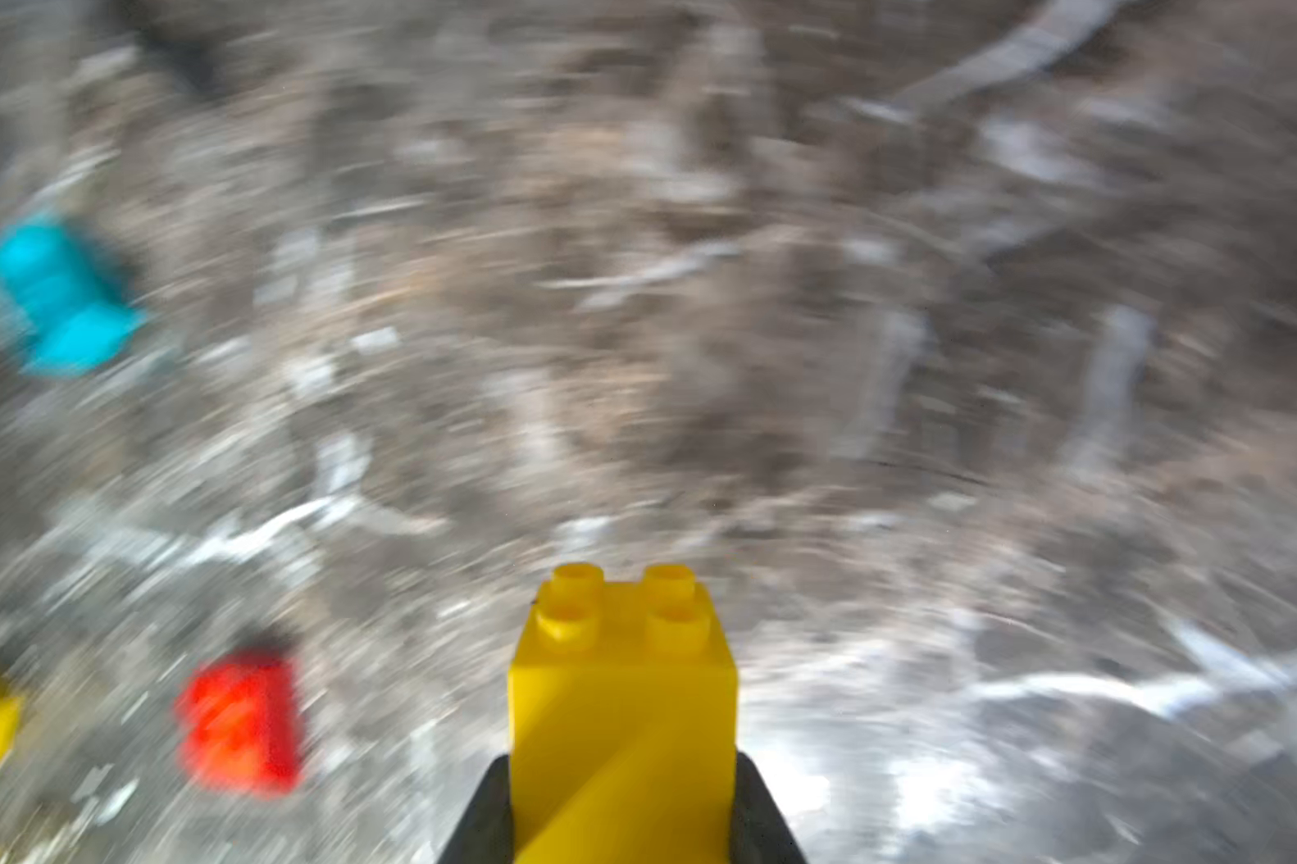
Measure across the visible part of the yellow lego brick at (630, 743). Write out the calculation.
Real size ≈ 3.1 cm
Opposite edges: (510, 741), (734, 745)
Size in the image = √((734 - 510)² + (745 - 741)²) = 224 px
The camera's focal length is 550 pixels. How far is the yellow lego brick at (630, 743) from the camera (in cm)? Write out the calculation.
Distance = focal length × real size / size in the image = 550 × 3.1 / 224 = 7.6 cm
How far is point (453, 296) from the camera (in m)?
0.196
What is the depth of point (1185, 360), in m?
0.141
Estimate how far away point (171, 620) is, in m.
0.238
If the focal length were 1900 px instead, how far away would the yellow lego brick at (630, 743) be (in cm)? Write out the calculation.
Distance = focal length × real size / size in the image = 1900 × 3.1 / 224 = 26.3 cm
